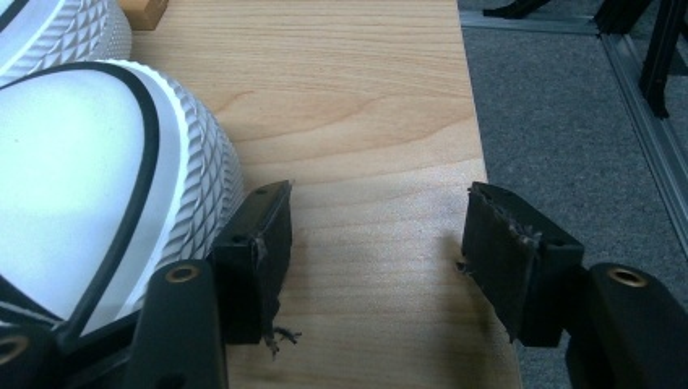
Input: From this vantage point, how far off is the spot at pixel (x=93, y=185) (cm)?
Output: 7.1 centimetres.
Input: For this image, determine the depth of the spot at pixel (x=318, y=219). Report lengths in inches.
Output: 4.5 inches.
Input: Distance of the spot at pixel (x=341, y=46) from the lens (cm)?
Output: 15.7 centimetres.
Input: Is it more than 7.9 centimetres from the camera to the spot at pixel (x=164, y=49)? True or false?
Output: True.
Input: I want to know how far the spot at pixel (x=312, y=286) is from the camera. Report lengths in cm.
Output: 10.4 centimetres.
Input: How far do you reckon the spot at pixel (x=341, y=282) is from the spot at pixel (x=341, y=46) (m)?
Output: 0.106 metres.
